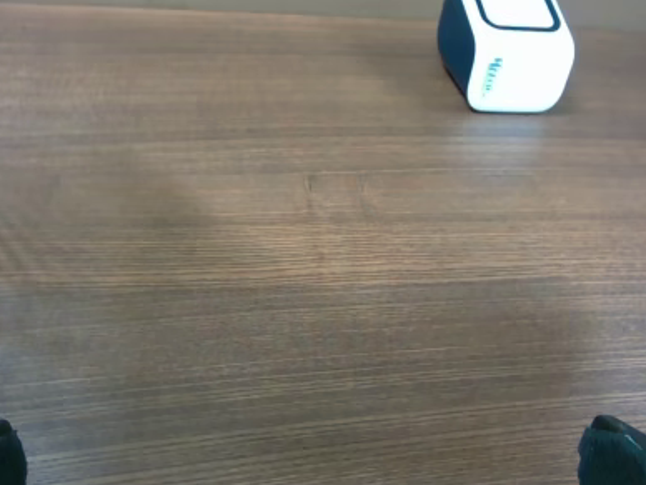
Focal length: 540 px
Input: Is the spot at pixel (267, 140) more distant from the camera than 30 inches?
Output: nope
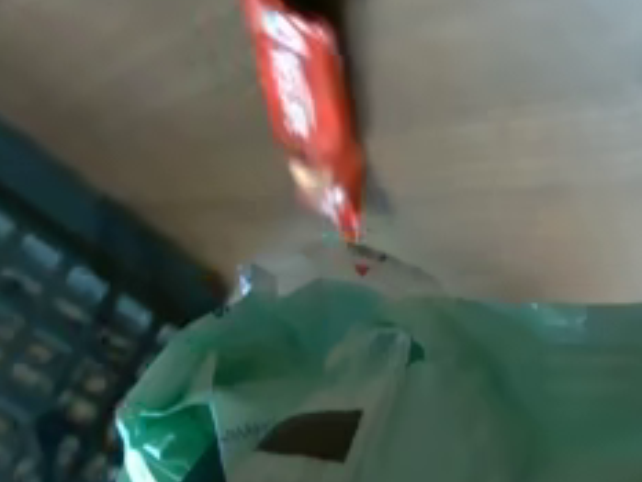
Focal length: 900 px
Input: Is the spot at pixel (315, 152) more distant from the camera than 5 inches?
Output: yep
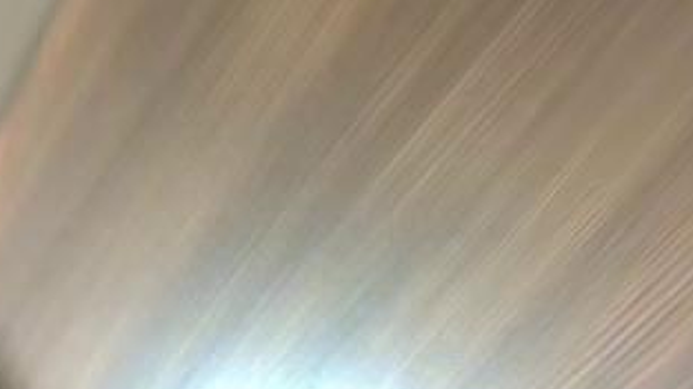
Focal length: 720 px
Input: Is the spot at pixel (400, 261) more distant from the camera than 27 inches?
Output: nope
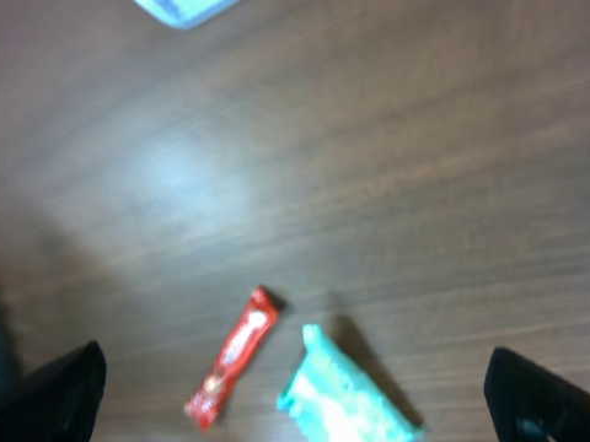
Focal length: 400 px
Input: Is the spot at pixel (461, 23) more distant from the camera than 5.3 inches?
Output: yep
